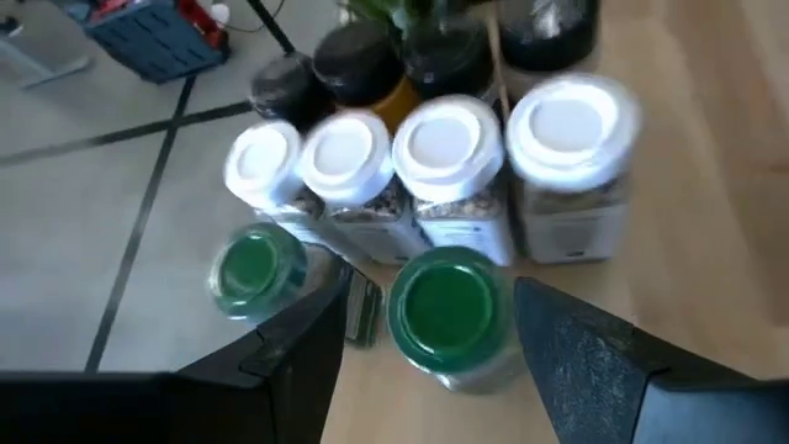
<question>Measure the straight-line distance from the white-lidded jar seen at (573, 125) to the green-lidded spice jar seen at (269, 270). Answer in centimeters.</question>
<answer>The distance is about 13.3cm.</answer>
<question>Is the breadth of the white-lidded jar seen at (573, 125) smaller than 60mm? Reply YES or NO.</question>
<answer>YES</answer>
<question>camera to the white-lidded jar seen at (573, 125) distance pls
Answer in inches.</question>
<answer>About 5.6in from the camera.</answer>
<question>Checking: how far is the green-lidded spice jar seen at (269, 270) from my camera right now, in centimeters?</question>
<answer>It's roughly 16.9cm from the lens.</answer>
